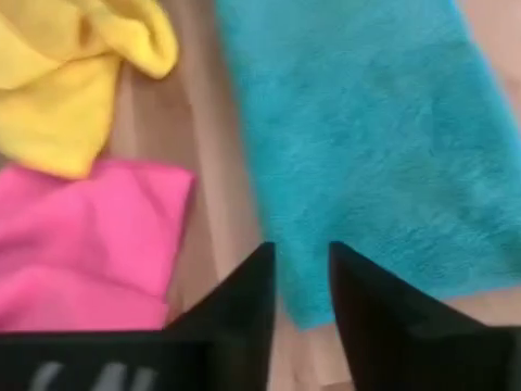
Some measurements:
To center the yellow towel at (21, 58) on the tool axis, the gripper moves 18 cm to the left and 6 cm up.
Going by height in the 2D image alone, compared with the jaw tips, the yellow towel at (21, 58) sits higher.
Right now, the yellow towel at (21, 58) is 25 cm from the gripper tips.
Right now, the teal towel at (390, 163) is 11 cm from the gripper tips.
